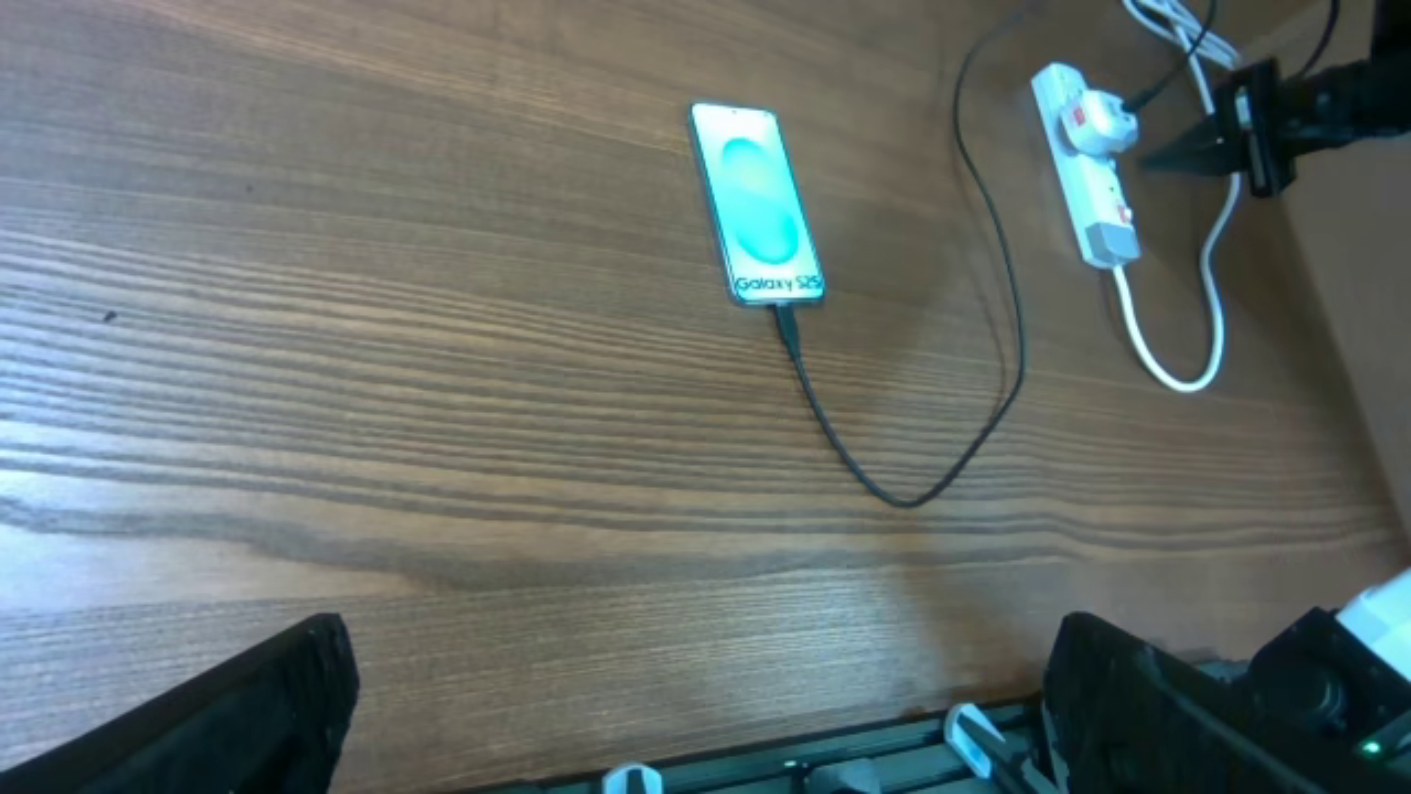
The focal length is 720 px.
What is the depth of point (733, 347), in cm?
43.5
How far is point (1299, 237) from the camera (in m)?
0.849
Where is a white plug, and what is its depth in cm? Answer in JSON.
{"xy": [1099, 124], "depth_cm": 62.0}
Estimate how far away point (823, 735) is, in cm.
38.5
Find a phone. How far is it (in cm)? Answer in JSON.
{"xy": [757, 208], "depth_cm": 47.1}
